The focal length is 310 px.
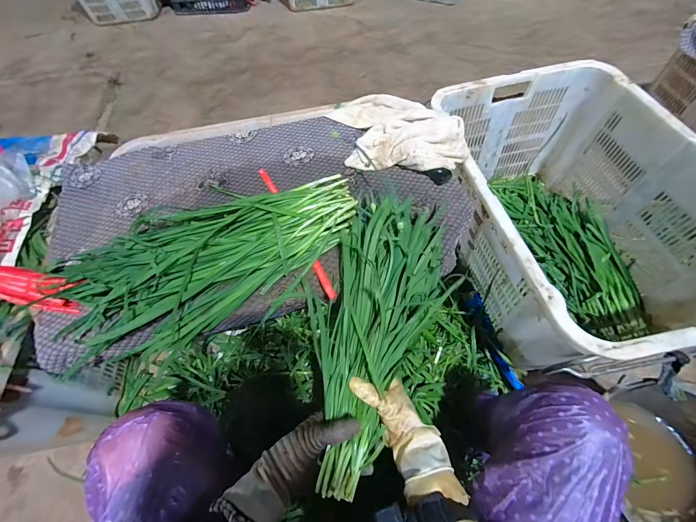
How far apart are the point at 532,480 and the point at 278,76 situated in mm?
1781

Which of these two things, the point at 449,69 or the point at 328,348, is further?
the point at 449,69

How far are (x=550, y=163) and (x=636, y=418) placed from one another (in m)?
0.761

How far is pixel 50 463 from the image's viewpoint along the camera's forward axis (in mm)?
756

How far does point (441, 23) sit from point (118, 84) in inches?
71.65

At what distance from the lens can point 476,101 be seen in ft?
2.728

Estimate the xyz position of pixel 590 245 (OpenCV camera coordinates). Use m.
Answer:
(0.678, -0.044, 0.869)

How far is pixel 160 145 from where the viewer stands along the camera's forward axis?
0.738m

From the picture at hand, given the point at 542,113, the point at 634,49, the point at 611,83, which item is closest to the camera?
the point at 611,83

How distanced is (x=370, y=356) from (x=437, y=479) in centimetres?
16.0

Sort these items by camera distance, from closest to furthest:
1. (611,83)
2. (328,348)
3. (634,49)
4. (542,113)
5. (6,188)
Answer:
(328,348), (6,188), (611,83), (542,113), (634,49)

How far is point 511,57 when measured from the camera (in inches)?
60.86

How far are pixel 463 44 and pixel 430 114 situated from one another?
4.523 feet

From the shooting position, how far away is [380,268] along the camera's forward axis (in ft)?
1.609

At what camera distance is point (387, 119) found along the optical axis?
66.4 cm

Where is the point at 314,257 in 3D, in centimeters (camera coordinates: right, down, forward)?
(-5.6, -0.7, 51.9)

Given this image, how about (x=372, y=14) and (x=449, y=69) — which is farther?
(x=372, y=14)

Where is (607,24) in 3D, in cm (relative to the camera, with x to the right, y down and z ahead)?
(137.8, -126.0, 165.5)

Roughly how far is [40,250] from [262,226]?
0.466 metres

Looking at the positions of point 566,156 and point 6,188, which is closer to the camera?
point 6,188

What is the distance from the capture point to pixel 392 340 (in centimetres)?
46.1

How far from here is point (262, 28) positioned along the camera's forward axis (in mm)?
1907

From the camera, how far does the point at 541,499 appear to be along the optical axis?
12.66 inches
